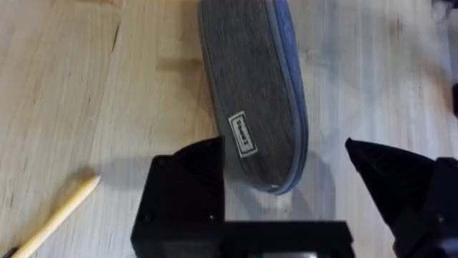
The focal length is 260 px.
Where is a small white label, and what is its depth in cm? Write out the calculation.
Pixel: (247, 147)
Edges: (235, 115), (249, 155)
Apparent size = sqrt((249 - 235)^2 + (155 - 115)^2) = 42 px
True size: about 3.7 cm
Distance from the camera = focal length * true size / apparent size = 260 * 3.7 / 42 = 22.9 cm
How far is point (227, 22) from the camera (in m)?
0.233
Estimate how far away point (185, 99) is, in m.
0.272
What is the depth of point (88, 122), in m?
0.251
